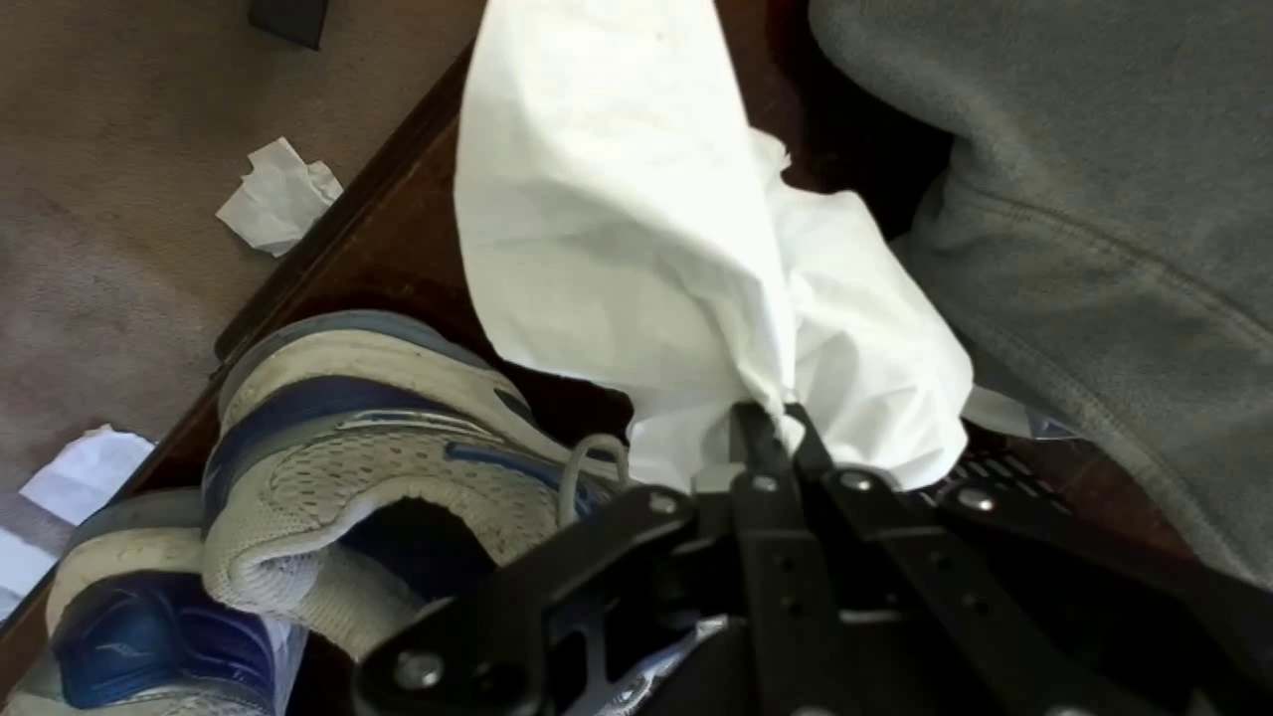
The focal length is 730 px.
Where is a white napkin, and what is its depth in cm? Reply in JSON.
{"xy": [289, 190], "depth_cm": 101.4}
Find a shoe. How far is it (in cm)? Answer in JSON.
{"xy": [386, 488], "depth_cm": 21.0}
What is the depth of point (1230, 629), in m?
0.092
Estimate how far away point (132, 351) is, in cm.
107.8
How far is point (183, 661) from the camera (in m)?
0.232
